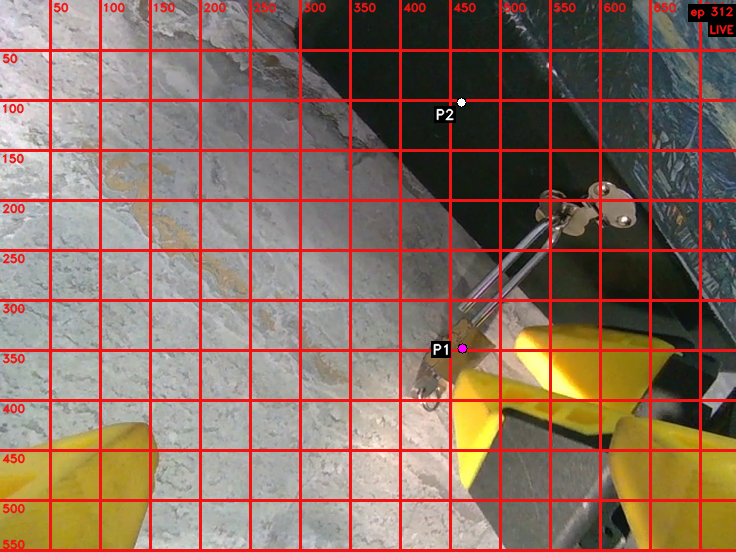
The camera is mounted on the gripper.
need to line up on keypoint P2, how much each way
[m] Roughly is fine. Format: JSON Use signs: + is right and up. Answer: {"right_m": 0.03, "up_m": 0.06}
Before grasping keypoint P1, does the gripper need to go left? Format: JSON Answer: {"answer": false}
